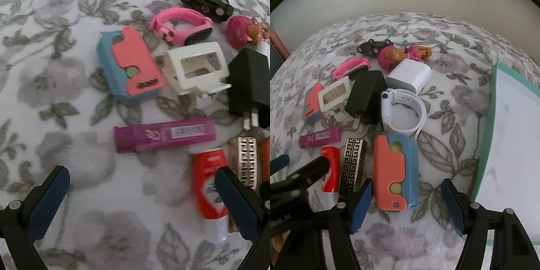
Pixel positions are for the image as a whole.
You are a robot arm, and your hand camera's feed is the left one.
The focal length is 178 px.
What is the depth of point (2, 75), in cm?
14.8
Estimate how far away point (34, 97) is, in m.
0.143
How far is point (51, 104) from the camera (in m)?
0.142
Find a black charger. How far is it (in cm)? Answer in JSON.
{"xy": [252, 81], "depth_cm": 12.1}
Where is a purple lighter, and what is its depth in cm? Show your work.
Position in the image: (165, 135)
Edges: (163, 122), (166, 147)
Span in pixels = sqrt((166 - 163)^2 + (147 - 122)^2) = 25 px
True span ≈ 1.9 cm
Depth = focal length * true span / span in pixels = 178 * 1.9 / 25 = 13.5 cm
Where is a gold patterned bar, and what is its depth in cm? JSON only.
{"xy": [246, 159], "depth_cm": 12.5}
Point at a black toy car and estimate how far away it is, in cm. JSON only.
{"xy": [205, 3], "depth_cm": 17.4}
